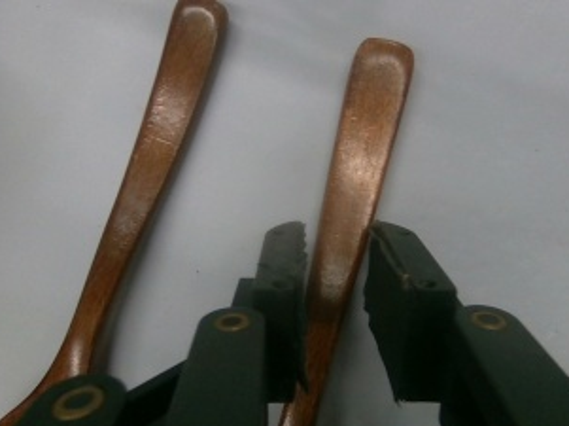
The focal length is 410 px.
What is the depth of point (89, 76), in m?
0.12
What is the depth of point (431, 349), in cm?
7.2
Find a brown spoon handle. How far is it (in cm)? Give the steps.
Location: (382, 65)
Opposite edges: (315, 243), (361, 255)
Apparent size = sqrt((361 - 315)**2 + (255 - 243)**2) = 48 px
Physical size ~ 1.3 cm
Distance from the camera = focal length * physical size / apparent size = 410 * 1.3 / 48 = 11.1 cm
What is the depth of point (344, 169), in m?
0.11
